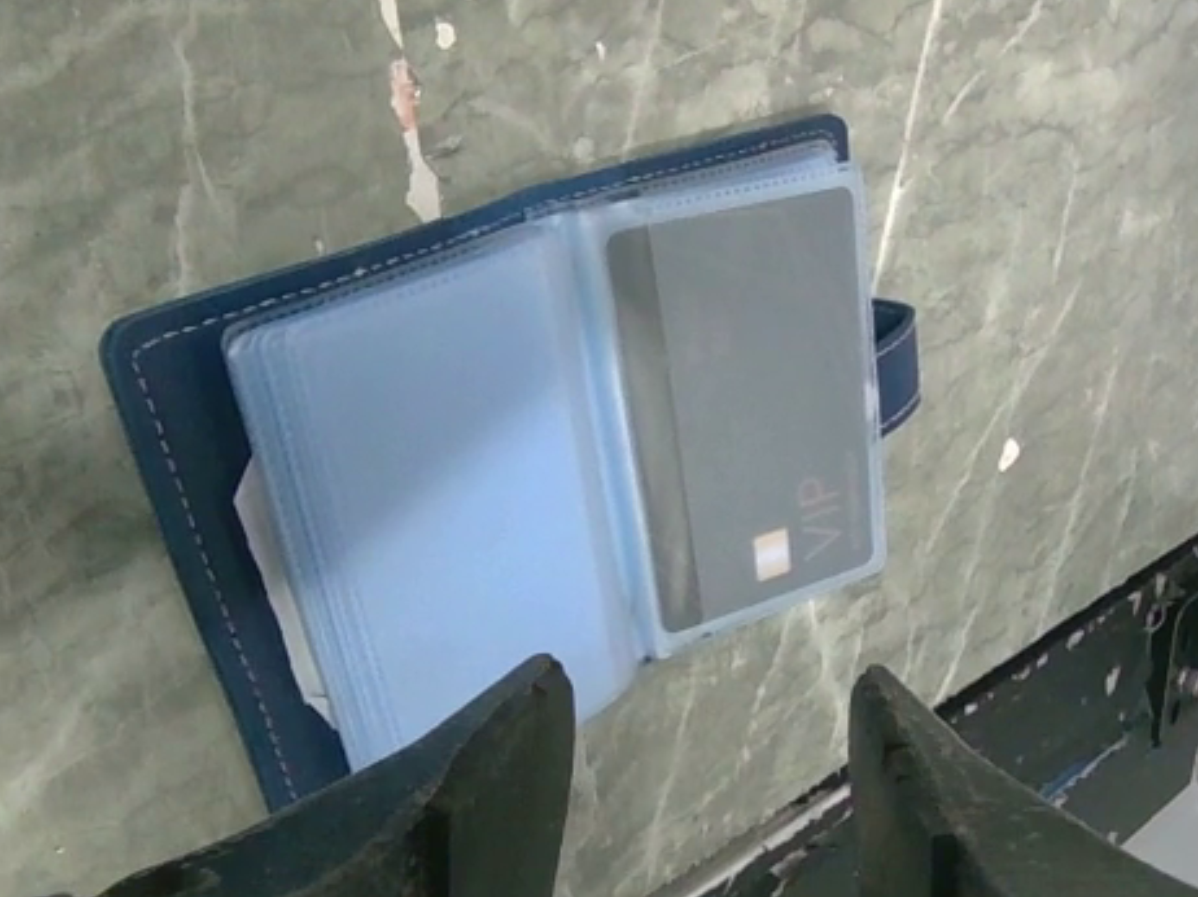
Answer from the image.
If you widened the canvas to add room next to the wallet on the side away from the grey credit card near (x=737, y=283), which edge would you extend, right or left? -> left
If the grey credit card near (x=737, y=283) is tapped gently on its right side as the camera sees it, so it shifts a bit, are the wallet and the grey credit card near (x=737, y=283) closer together or further apart afterwards? -> closer together
Which would take less wrapping paper to cover completely, the grey credit card near (x=737, y=283) or the wallet? -> the grey credit card
